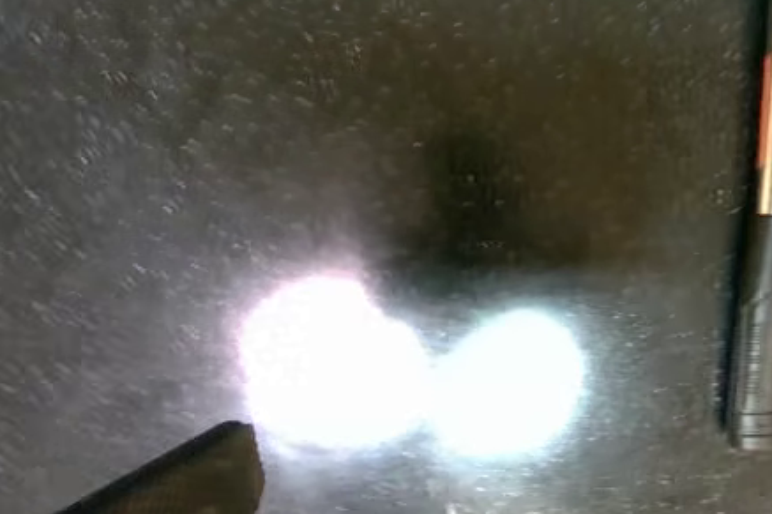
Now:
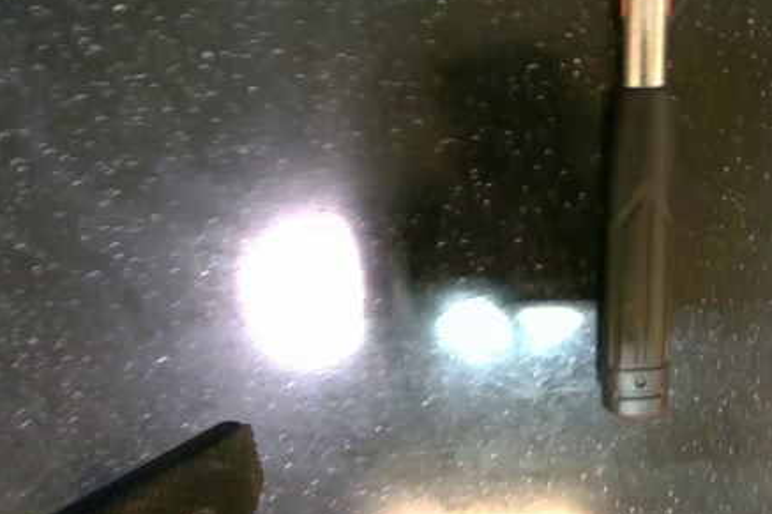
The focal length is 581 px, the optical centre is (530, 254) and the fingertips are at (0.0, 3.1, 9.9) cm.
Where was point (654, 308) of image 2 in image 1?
out of view
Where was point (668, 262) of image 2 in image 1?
out of view
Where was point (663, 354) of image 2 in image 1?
out of view
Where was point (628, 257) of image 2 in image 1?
[757, 329]
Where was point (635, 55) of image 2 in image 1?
[766, 190]
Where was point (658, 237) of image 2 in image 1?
out of view
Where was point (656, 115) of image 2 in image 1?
out of view
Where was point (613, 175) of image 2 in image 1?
[747, 272]
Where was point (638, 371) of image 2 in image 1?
[758, 415]
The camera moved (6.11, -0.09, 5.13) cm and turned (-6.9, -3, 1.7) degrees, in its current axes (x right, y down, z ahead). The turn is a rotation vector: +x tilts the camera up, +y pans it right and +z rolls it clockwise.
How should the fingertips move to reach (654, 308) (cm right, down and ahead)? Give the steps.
Same point in image 1: out of view, so can't triangulate
Depth ≈ 13.6 cm
Right of the camera = (x - centre x) × depth / focal length = (654 - 530) × 13.6 / 581 = 2.9 cm
Down from the camera = (y - centre y) × depth / focal length = (308 - 254) × 13.6 / 581 = 1.3 cm
From the fingertips = (right, down, depth) - fingertips = (2.9, 1.3, 13.6) - (0.0, 3.1, 9.9) = (2.9, -1.8, 3.7) cm
Would closing now pinch that exact spot? no
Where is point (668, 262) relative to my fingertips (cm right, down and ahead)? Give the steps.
Same point in image 1: out of view, so can't triangulate
Depth ≈ 13.5 cm
Right of the camera = (x - centre x) × depth / focal length = (668 - 530) × 13.5 / 581 = 3.2 cm
Down from the camera = (y - centre y) × depth / focal length = (262 - 254) × 13.5 / 581 = 0.2 cm
From the fingertips = (right, down, depth) - fingertips = (3.2, 0.2, 13.5) - (0.0, 3.1, 9.9) = (3.2, -2.9, 3.6) cm
Would closing now pinch that exact spot? no
